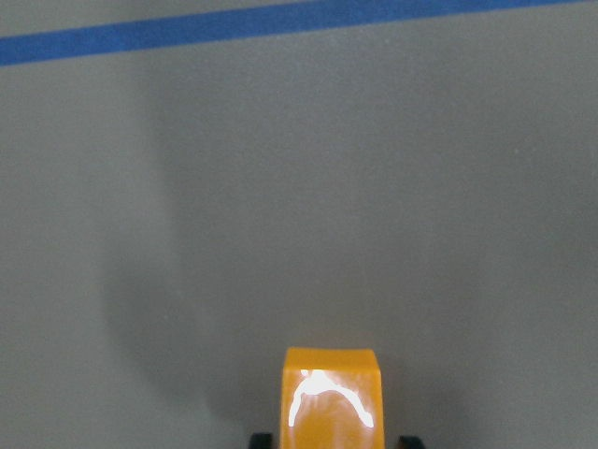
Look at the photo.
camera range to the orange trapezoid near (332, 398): 13 cm
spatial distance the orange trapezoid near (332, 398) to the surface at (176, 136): 10 cm
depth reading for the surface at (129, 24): 15 cm
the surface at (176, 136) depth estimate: 15 cm
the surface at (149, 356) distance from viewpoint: 16 cm
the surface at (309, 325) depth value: 16 cm
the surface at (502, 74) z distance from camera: 15 cm
